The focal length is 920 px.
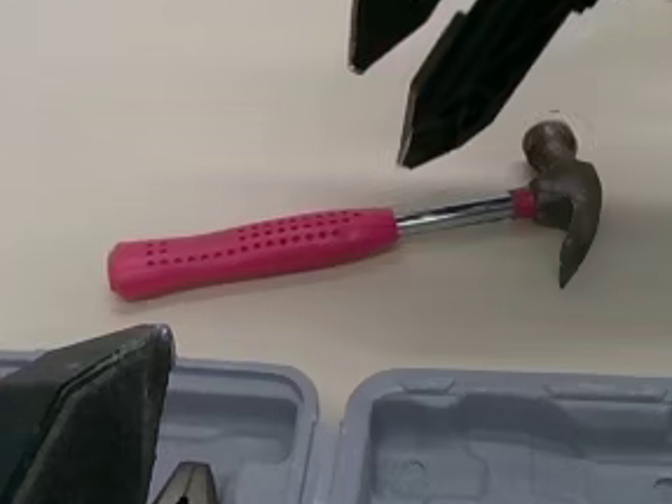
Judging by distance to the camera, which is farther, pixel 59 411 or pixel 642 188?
pixel 642 188

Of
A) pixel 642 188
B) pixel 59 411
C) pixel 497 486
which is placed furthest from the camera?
pixel 642 188

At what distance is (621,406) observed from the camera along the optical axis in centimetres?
25.2

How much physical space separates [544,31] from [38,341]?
196 mm

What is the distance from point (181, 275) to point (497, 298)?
0.363 ft

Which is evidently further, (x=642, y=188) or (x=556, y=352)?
(x=642, y=188)

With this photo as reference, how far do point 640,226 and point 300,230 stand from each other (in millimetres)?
125

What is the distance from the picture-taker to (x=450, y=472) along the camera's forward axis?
261 mm

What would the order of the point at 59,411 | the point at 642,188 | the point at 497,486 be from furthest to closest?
the point at 642,188 → the point at 497,486 → the point at 59,411

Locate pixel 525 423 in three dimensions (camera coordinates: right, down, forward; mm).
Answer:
(55, 49, 261)

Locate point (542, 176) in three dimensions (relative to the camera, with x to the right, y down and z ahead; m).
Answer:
(0.077, -0.028, 0.337)

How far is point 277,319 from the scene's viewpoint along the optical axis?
1.048 ft

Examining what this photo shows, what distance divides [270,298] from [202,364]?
0.178ft

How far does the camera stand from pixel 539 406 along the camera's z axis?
25.7 centimetres

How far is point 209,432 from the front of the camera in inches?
11.02

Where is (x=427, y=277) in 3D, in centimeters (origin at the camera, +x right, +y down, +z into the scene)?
(3.3, 0.9, 32.7)

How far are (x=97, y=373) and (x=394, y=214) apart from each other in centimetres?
25.9

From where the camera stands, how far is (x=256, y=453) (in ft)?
0.89

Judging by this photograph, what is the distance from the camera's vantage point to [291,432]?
0.887 feet

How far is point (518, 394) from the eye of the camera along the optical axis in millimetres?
257

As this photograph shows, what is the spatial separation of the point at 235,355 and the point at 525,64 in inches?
5.22

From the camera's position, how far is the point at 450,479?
0.851 feet

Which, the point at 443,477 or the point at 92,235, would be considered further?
the point at 92,235
